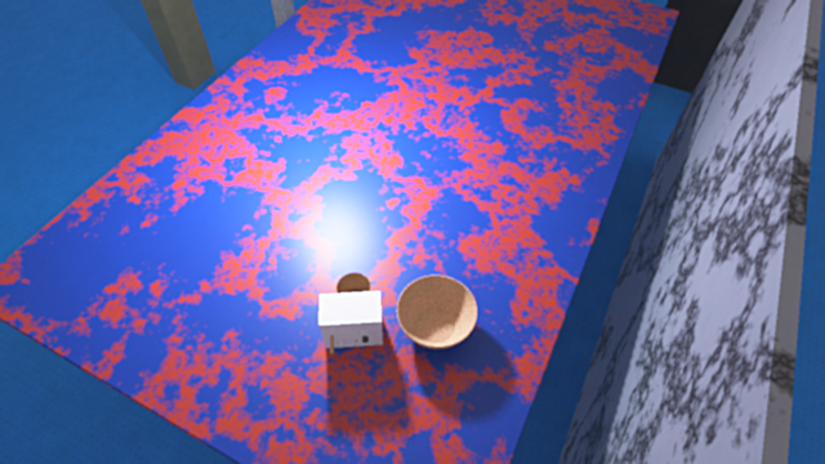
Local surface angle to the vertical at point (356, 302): 90 deg
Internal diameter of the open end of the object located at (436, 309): 148 mm
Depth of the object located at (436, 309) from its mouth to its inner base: 63 mm
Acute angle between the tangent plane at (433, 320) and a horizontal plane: 0 deg
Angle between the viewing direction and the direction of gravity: 37 deg
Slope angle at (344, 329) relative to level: 88 deg
